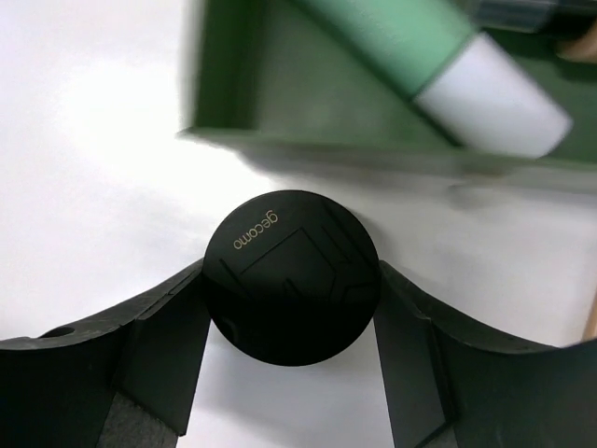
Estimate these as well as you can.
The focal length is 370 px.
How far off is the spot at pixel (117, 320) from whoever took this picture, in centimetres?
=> 8.3 centimetres
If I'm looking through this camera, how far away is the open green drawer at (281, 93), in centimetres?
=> 15.1 centimetres
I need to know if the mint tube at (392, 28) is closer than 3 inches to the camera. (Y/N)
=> N
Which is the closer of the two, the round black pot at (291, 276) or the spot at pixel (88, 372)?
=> The spot at pixel (88, 372)
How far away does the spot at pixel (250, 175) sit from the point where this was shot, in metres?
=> 0.154 metres
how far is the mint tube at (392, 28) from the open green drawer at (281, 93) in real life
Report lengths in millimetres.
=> 50 millimetres
